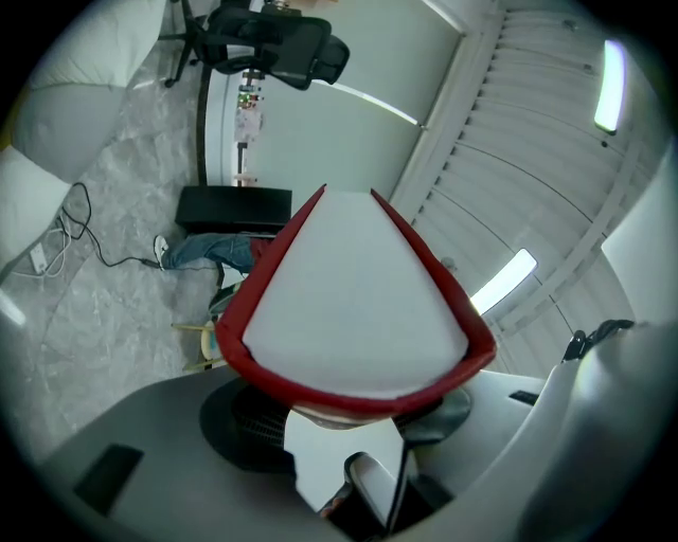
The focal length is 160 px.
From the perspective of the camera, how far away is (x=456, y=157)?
5.285ft

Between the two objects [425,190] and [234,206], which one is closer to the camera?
[234,206]

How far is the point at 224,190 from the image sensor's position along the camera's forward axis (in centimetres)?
133.3

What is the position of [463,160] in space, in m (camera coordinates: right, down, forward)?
(1.637, -1.496, 1.529)

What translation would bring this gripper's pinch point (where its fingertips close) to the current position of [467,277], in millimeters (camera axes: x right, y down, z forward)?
(1523, -4, 1500)

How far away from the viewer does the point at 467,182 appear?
5.052 ft

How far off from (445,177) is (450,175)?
0.084 meters

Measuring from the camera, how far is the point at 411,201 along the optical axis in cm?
228.2

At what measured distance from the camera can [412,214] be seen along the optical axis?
2.403 meters

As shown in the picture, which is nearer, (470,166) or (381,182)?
(470,166)

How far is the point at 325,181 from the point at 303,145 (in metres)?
0.540

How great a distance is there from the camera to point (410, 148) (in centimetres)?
185.6

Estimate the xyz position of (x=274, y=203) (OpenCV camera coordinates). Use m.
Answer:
(-0.621, -0.681, 1.422)

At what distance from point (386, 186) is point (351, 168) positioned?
0.668 meters

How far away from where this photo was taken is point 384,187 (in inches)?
89.12

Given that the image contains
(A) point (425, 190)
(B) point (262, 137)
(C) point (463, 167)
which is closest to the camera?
(B) point (262, 137)

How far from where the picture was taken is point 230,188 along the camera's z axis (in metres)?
1.347

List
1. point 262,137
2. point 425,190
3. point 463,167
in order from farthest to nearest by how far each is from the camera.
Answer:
1. point 425,190
2. point 463,167
3. point 262,137

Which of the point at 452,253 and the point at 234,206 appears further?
the point at 452,253

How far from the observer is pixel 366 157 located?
72.45 inches

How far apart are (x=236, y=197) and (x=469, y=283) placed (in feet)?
8.911

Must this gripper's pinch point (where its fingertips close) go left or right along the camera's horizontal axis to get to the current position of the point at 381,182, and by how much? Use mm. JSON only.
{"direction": "right", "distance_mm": 639}

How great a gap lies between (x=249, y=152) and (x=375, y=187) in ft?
5.776

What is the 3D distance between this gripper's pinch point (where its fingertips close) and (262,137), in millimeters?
2135

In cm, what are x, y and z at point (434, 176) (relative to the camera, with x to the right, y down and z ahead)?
(142.8, -145.7, 196.4)

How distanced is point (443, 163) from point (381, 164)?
922mm
